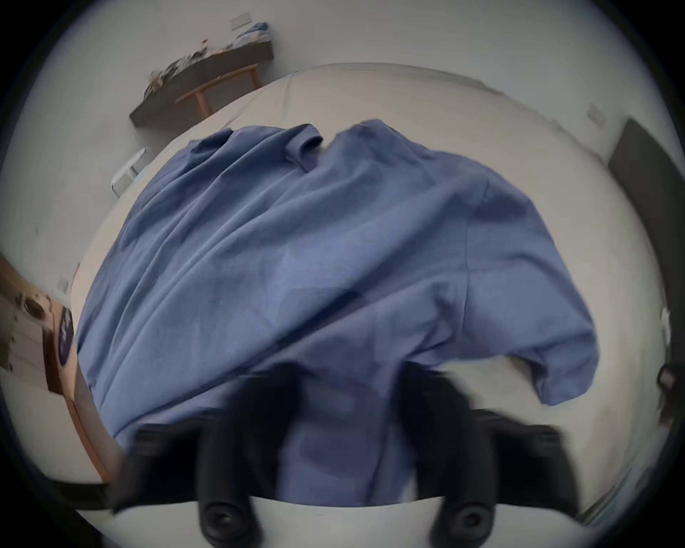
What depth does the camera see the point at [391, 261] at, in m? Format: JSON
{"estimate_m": 0.154}
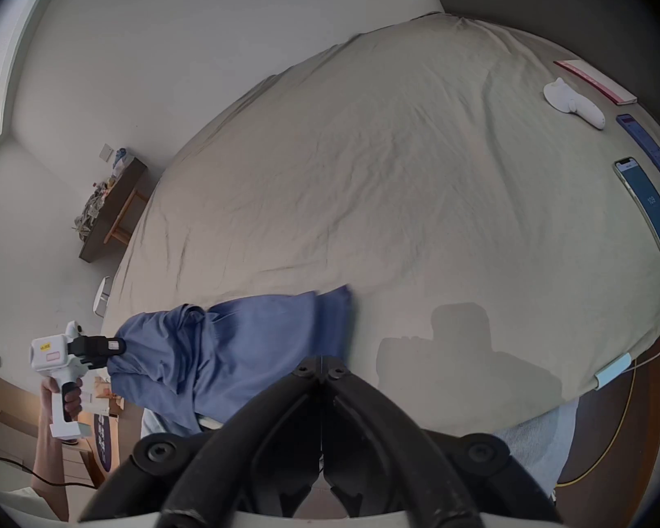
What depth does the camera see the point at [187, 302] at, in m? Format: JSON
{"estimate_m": 0.396}
